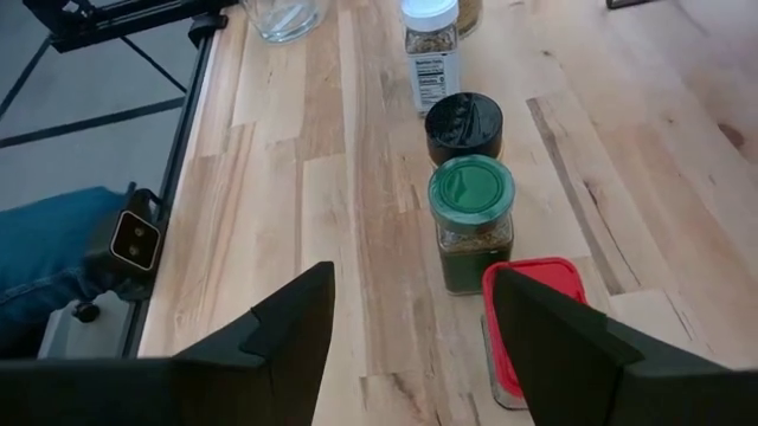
**Question:** Estimate the camera's range to the green-lidded jar at [471, 219]. A rough figure will do.
**Answer:** The estimated depth of the green-lidded jar at [471, 219] from the camera is 19 cm.

**Question:** How far do I need to slide sideways to line up with the green-lidded jar at [471, 219]? A rough figure will do.
**Answer:** The sideways correction needed to align the end effector with the green-lidded jar at [471, 219] is 3 cm to the right.

